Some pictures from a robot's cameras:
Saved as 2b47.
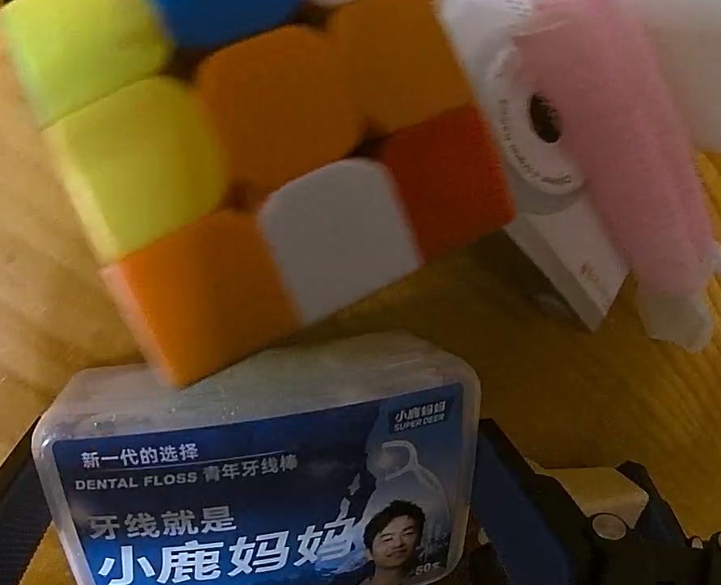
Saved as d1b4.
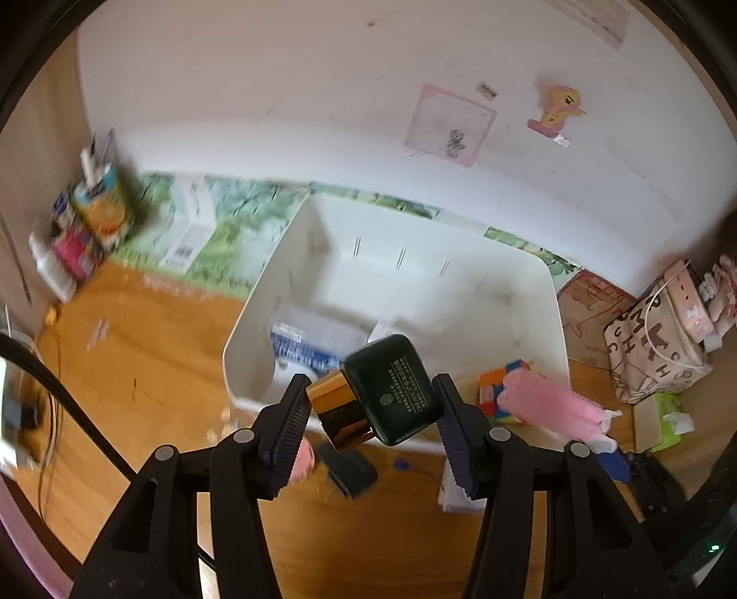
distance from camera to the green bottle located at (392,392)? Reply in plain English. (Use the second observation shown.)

From the lens, the green bottle located at (392,392) is about 9.4 cm away.

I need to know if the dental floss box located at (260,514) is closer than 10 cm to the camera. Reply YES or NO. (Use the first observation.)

YES

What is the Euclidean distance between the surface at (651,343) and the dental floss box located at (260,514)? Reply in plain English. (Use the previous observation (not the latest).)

Measured point to point, the surface at (651,343) and the dental floss box located at (260,514) are 15.0 cm apart.

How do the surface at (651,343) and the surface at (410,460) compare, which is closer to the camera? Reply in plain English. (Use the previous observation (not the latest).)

The nearer to the camera, of the surface at (651,343) and the surface at (410,460), is the surface at (410,460).

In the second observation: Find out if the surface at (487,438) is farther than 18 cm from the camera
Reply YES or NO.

NO

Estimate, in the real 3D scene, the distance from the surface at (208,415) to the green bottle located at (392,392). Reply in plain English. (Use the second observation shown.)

The surface at (208,415) and the green bottle located at (392,392) sit about 24.1 cm from each other.

